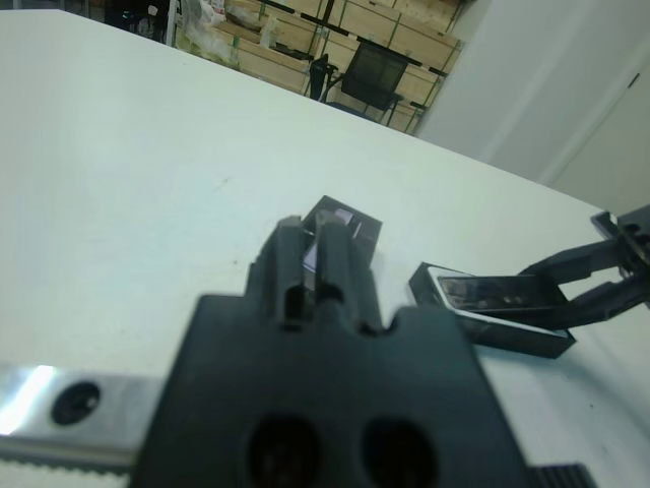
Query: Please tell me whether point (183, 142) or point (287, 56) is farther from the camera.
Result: point (287, 56)
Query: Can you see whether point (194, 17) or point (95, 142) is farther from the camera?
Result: point (194, 17)
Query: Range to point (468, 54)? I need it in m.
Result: approximately 2.749 m
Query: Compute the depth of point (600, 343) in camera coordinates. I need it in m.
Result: approximately 0.259 m
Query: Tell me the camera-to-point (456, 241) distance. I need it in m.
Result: approximately 0.325 m
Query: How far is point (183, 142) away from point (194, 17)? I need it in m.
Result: approximately 2.983 m
